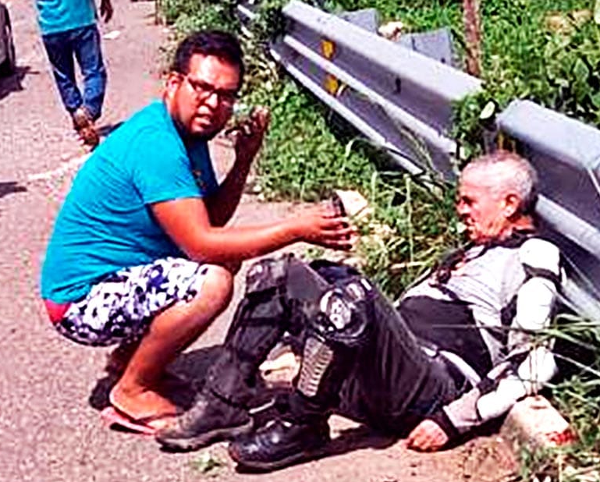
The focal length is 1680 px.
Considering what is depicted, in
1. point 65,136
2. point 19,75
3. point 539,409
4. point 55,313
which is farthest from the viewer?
point 19,75

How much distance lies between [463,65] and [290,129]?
53.4 inches

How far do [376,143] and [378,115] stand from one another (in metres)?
0.21

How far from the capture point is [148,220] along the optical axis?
5.54 m

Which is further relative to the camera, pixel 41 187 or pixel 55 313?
pixel 41 187

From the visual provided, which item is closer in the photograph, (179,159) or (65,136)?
(179,159)

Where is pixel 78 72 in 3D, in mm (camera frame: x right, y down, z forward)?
(-1812, -1382, 13745)

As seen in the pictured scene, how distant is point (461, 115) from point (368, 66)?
1.99 meters

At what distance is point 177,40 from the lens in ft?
46.6

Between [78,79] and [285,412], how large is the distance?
897 centimetres

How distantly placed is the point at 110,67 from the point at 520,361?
11215mm

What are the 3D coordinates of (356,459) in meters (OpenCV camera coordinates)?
(0.17, 0.65, 5.00)

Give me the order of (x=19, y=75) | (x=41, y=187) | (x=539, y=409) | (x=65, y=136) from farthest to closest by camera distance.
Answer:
(x=19, y=75)
(x=65, y=136)
(x=41, y=187)
(x=539, y=409)

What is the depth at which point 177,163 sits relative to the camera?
5.40 metres

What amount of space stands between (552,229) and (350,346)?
0.75 metres

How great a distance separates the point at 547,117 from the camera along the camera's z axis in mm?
5070

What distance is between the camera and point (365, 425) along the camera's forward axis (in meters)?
5.22

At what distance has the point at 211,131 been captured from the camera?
5505mm

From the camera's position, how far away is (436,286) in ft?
17.7

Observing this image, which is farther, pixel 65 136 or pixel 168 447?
pixel 65 136

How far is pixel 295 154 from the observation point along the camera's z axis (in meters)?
8.87

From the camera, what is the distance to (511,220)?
517 cm

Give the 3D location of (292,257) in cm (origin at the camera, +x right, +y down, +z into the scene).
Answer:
(-2, 5, 516)
